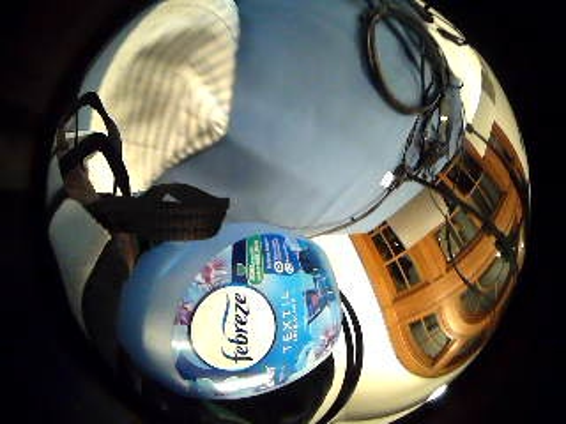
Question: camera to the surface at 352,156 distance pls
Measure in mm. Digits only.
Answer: 174

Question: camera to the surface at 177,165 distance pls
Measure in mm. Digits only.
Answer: 138

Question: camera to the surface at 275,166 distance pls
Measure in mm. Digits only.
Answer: 170

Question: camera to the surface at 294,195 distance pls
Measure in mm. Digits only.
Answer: 212

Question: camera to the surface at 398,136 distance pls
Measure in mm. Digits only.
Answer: 159

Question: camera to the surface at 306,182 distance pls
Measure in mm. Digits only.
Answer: 197

